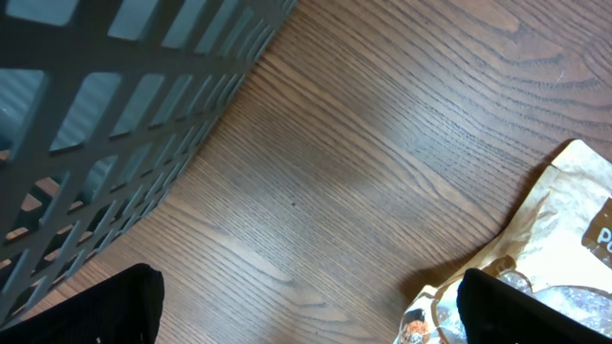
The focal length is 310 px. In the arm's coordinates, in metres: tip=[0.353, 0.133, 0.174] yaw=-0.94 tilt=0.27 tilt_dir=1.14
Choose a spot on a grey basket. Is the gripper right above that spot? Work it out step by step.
Grey basket: pixel (170, 53)
Going straight down, the gripper lands at: (334, 166)
Offset right in the picture ≈ -0.049 m
Offset up in the picture ≈ 0.070 m
Picture right, in the arm's axes = (cos(yaw), sin(yaw)) = (cos(-0.94), sin(-0.94)) = (0.590, -0.808)
Picture up, in the arm's axes = (-sin(yaw), cos(yaw)) = (0.808, 0.590)
Move = offset right × picture right + offset up × picture up = -0.049 × (0.590, -0.808) + 0.070 × (0.808, 0.590) = (0.028, 0.081) m
New position = tip + move = (0.353, 0.133) + (0.028, 0.081) = (0.381, 0.214) m
Distance to move = √(0.028² + 0.081²) = 0.086 m
Lined up (within 0.02 m)? 0.086 ≥ 0.02, so no
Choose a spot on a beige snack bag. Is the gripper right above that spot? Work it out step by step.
Beige snack bag: pixel (547, 256)
Going straight down, the gripper lands at: (334, 166)
Offset right in the picture ≈ 0.164 m
Offset up in the picture ≈ -0.057 m
Picture right, in the arm's axes = (cos(yaw), sin(yaw)) = (cos(-0.94), sin(-0.94)) = (0.590, -0.808)
Picture up, in the arm's axes = (-sin(yaw), cos(yaw)) = (0.808, 0.590)
Move = offset right × picture right + offset up × picture up = 0.164 × (0.590, -0.808) + (-0.057) × (0.808, 0.590) = (0.051, -0.166) m
New position = tip + move = (0.353, 0.133) + (0.051, -0.166) = (0.404, -0.033) m
Distance to move = √(0.051² + (-0.166)²) = 0.174 m
Lined up (within 0.02 m)? 0.174 ≥ 0.02, so no
